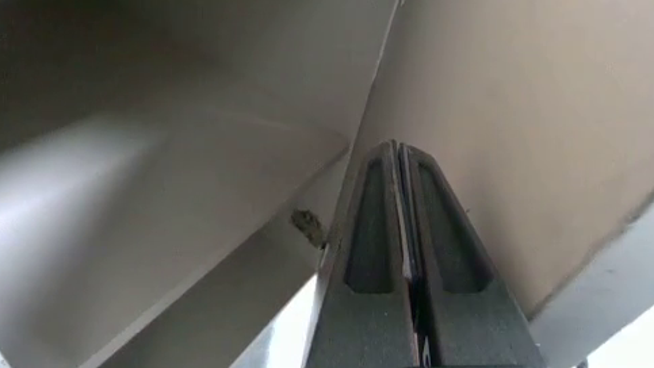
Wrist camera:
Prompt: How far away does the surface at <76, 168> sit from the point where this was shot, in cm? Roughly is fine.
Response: 44

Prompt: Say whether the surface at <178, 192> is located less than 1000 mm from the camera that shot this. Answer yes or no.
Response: Yes

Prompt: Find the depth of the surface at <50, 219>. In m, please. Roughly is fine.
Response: 0.40

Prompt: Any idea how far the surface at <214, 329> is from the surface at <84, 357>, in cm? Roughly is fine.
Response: 33

